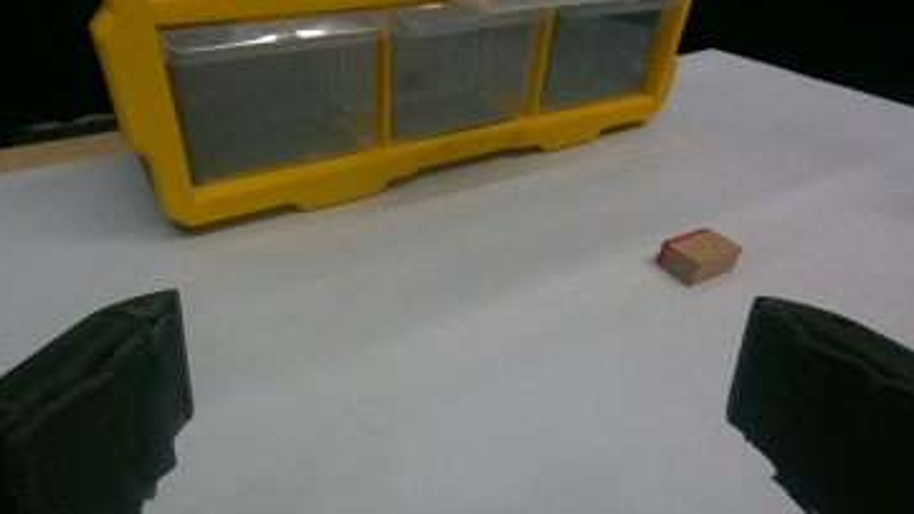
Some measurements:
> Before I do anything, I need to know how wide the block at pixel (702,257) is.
37 mm
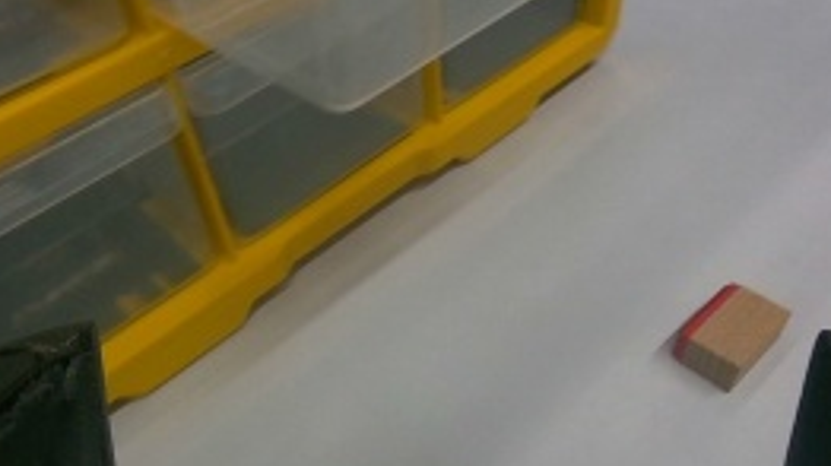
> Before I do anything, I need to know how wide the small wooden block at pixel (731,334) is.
26 mm
